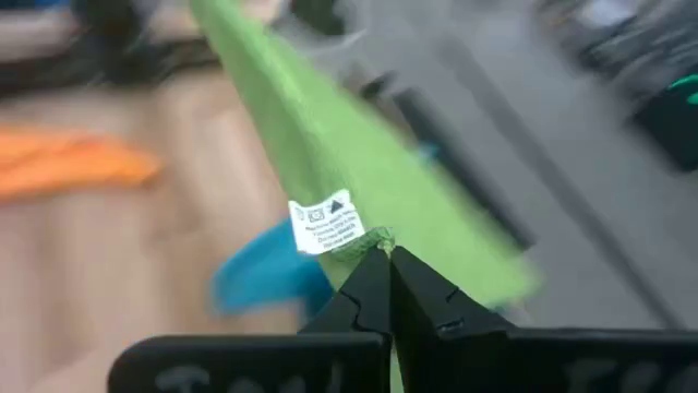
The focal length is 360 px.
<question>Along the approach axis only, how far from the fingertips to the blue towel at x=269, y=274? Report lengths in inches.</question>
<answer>About 12.4 in</answer>
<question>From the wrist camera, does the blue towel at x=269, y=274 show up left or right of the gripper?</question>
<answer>Left</answer>
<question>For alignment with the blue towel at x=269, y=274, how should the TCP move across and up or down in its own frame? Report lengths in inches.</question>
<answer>Left: 4.7 in, then down: 8.1 in</answer>
